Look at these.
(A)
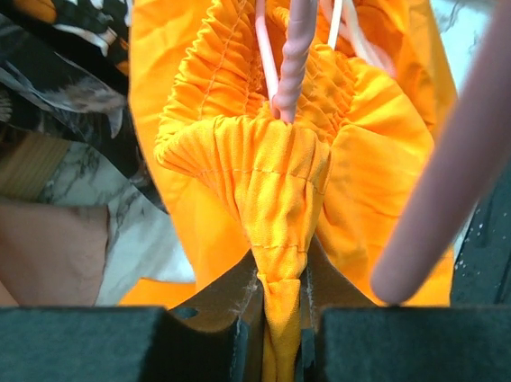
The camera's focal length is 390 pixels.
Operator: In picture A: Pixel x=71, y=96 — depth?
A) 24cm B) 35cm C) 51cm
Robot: A) 24cm
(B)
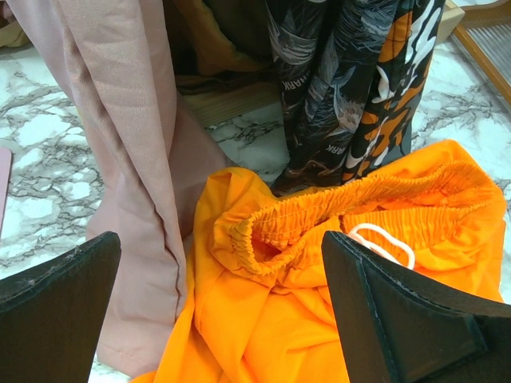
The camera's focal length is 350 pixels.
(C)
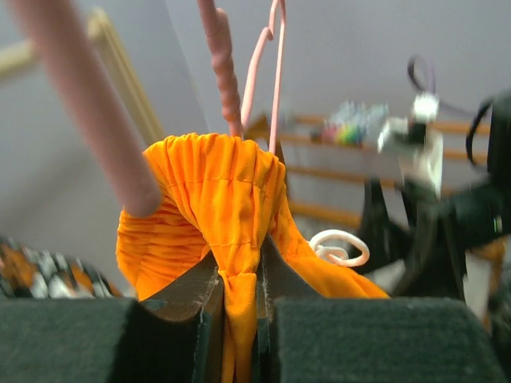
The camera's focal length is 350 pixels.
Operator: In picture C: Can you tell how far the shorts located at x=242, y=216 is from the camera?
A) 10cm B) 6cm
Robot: A) 10cm
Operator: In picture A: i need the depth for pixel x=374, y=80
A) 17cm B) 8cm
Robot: A) 17cm
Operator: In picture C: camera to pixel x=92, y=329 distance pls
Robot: 3cm
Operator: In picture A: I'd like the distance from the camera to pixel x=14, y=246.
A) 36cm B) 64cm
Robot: A) 36cm
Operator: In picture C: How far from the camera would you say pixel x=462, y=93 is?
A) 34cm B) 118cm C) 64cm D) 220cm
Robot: C) 64cm
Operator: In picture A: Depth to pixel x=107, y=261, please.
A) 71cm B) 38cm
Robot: B) 38cm
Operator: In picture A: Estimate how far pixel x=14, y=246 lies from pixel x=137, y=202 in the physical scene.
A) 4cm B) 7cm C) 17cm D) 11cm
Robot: D) 11cm
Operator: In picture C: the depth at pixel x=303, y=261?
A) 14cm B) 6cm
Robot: A) 14cm
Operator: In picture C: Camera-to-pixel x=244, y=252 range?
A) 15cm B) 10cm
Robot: B) 10cm
